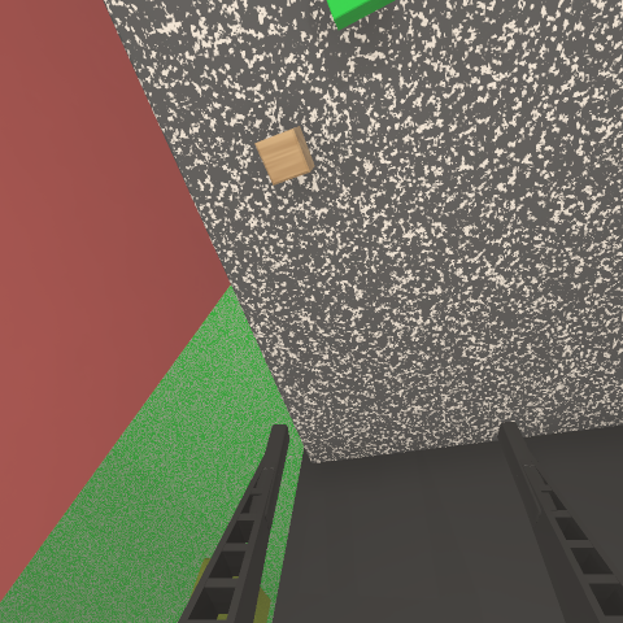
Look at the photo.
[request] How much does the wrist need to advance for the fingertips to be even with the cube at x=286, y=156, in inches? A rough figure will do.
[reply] Around 4 in to go.
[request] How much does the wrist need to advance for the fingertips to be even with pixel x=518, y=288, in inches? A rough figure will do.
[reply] Around 5 in to go.
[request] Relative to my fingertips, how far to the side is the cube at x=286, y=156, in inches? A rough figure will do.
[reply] 2 in to the left, approximately.
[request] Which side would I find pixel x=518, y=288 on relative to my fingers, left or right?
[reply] Right, judging by the image.
